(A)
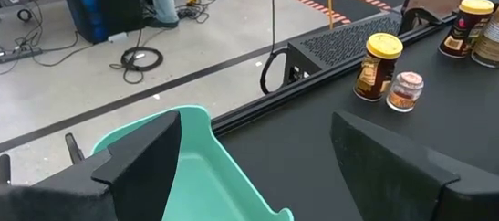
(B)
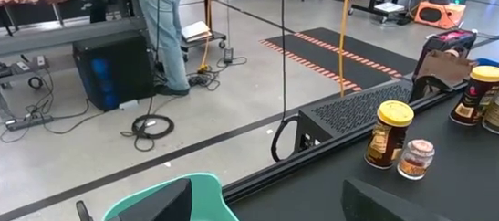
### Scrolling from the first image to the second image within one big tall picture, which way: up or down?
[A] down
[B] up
[B]

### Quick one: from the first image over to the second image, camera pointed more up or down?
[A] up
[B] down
[A]

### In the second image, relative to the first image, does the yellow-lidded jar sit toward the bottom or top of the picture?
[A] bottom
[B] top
[A]

